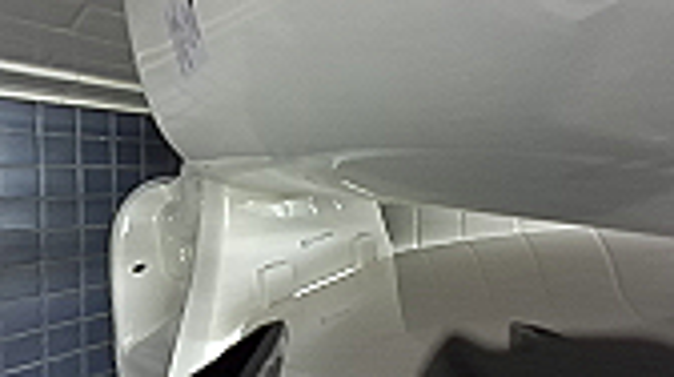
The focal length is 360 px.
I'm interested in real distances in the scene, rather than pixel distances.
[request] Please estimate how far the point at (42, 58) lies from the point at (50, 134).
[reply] 15.9 cm
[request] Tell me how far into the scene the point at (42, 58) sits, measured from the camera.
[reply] 46.8 cm
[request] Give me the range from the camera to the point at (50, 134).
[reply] 58.1 cm
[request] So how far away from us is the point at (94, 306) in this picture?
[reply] 61.4 cm
